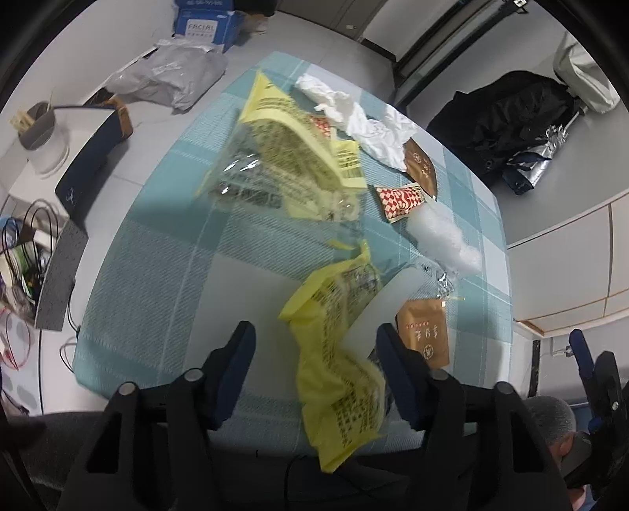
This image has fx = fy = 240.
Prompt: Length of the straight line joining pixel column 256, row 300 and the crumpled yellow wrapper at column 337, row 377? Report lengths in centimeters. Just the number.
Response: 6.3

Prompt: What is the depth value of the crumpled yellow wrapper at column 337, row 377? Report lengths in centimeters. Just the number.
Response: 12.0

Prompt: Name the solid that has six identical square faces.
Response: A cube

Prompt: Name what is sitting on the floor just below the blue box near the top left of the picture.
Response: A grey plastic bag

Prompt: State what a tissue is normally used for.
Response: Wiping or blowing the nose

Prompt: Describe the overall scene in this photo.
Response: A table with a pale teal and white checked cover is strewn with crumpled packaging, including yellow printed plastic, small sachets and white tissue. Dark gripper fingers reach in from the bottom edge. Around the table are a pale tiled floor, bags, and a container of cables on the left.

